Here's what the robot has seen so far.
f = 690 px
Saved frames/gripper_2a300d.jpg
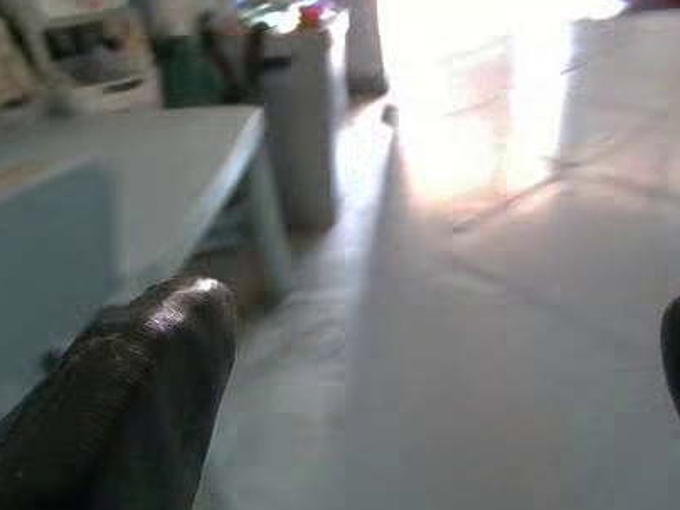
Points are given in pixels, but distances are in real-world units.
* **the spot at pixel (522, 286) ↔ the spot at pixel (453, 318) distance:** 3.6 centimeters
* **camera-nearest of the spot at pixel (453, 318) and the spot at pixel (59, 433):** the spot at pixel (59, 433)
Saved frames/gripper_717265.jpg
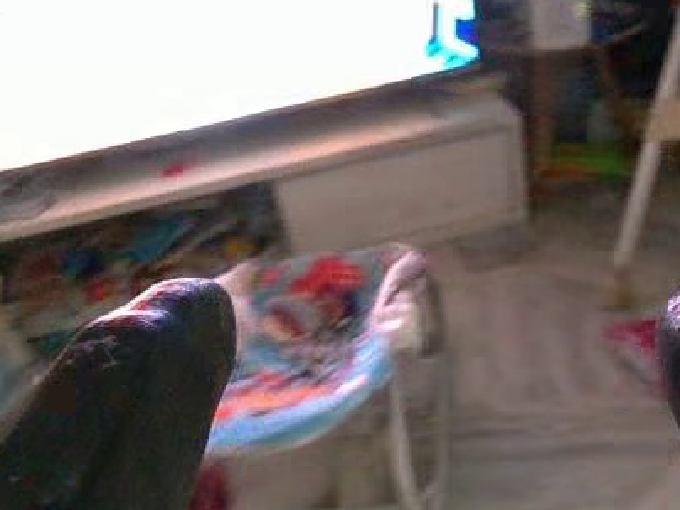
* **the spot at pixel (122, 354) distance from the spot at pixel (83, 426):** 1.0 centimeters
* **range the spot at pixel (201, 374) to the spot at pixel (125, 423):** 2.2 centimeters
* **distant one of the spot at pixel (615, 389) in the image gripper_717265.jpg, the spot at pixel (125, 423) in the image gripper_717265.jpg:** the spot at pixel (615, 389) in the image gripper_717265.jpg
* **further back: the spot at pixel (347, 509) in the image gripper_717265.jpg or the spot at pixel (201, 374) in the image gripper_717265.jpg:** the spot at pixel (347, 509) in the image gripper_717265.jpg
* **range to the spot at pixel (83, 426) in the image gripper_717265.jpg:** 6.7 centimeters
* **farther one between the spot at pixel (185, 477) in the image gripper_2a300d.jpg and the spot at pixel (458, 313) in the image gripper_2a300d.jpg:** the spot at pixel (458, 313) in the image gripper_2a300d.jpg
